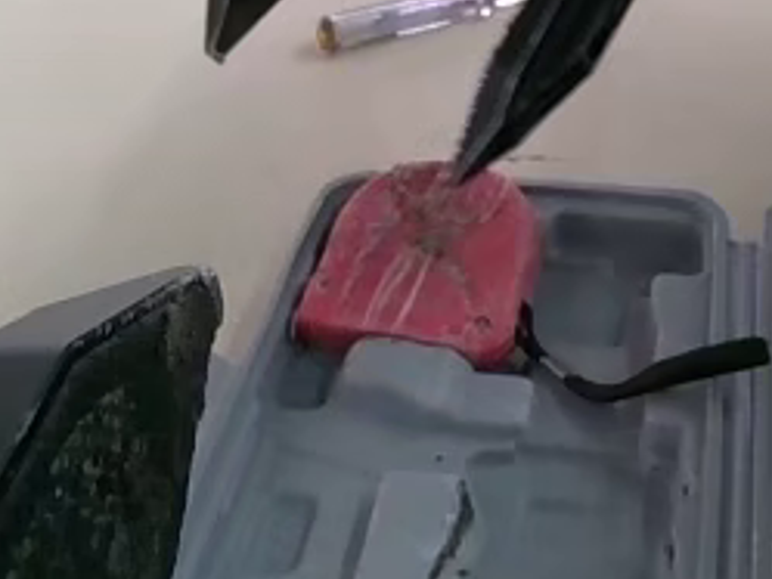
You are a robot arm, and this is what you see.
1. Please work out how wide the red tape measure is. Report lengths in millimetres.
~57 mm.
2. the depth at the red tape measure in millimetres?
~325 mm.
